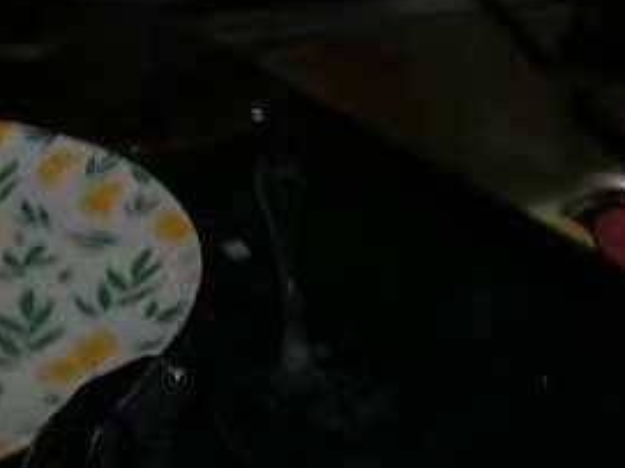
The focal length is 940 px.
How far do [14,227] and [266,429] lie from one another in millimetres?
125

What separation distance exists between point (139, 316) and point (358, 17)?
1.350 feet

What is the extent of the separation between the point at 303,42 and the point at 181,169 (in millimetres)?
277

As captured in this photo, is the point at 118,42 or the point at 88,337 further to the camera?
the point at 118,42

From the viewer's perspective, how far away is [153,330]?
0.25m

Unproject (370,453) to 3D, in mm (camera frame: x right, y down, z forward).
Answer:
(13, 50, 213)

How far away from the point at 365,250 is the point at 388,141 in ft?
0.30

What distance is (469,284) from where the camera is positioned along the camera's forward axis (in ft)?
0.97

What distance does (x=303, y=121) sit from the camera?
1.313 feet

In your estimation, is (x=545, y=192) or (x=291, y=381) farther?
(x=545, y=192)

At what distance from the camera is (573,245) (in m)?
0.32

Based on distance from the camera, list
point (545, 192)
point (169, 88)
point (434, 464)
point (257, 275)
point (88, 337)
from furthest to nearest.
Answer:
point (545, 192) > point (169, 88) > point (257, 275) > point (88, 337) > point (434, 464)

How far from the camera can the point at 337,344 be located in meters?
0.26

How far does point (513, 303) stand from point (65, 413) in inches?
8.57

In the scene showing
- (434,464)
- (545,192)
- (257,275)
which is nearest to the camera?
(434,464)

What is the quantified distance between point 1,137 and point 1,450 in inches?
6.43

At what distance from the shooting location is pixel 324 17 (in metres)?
0.61

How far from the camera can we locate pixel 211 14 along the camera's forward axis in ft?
1.83

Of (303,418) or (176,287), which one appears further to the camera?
(176,287)

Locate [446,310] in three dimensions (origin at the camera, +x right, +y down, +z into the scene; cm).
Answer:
(4.1, 2.3, 28.1)

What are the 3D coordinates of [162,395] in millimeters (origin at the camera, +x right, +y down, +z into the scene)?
(-16, 17, 99)

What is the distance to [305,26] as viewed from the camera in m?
0.60

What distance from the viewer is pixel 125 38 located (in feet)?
1.53
